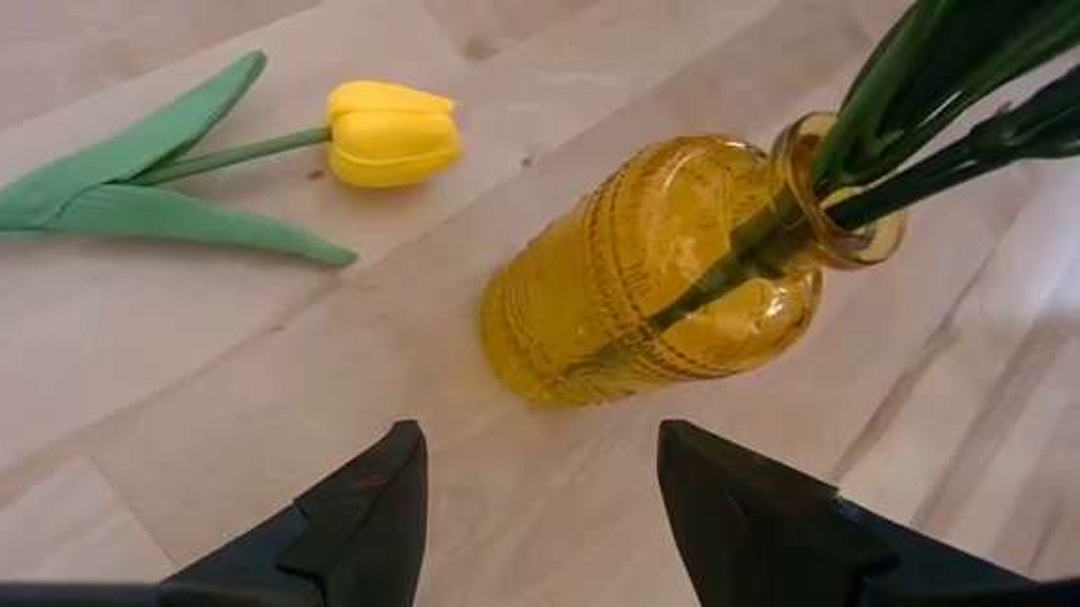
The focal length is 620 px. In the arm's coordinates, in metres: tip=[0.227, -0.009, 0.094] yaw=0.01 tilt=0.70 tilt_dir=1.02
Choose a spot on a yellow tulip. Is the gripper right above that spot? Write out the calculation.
Yellow tulip: at (388, 133)
Going straight down, the gripper lands at: (384, 472)
Offset right in the image ≈ -0.010 m
Offset up in the image ≈ 0.104 m
Image right, in the arm's axes = (cos(yaw), sin(yaw)) = (cos(0.01), sin(0.01)) = (1.000, 0.010)
Image up, in the arm's axes = (-sin(yaw), cos(yaw)) = (-0.010, 1.000)
Move = offset right × image right + offset up × image up = -0.010 × (1.000, 0.010) + 0.104 × (-0.010, 1.000) = (-0.011, 0.104) m
Goal = tip + move = (0.227, -0.009) + (-0.011, 0.104) = (0.216, 0.095) m
Distance to move = √((-0.011)² + 0.104²) = 0.105 m
Lined up (within 0.02 m)? 0.105 ≥ 0.02, so no
